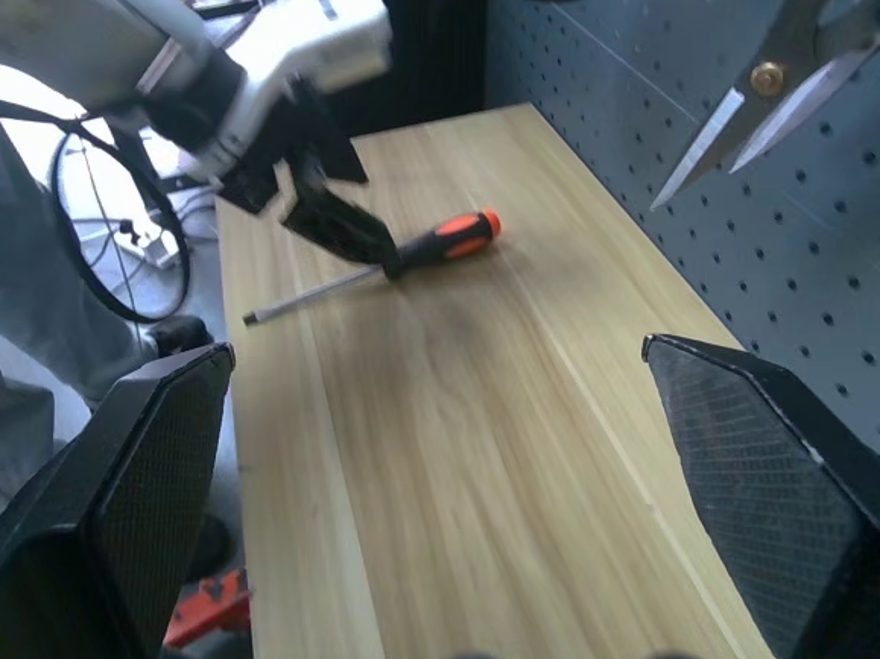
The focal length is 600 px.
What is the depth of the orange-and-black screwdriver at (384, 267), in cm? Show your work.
Real span ≈ 18.0 cm
Endpoints: (245, 323), (499, 221)
Span in pixels = sqrt((499 - 245)^2 + (323 - 221)^2) = 274 px
Depth = focal length * real span / span in pixels = 600 * 18.0 / 274 = 39.4 cm
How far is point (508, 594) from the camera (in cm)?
25.8
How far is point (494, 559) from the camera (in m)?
0.269
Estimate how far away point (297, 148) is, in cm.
28.6
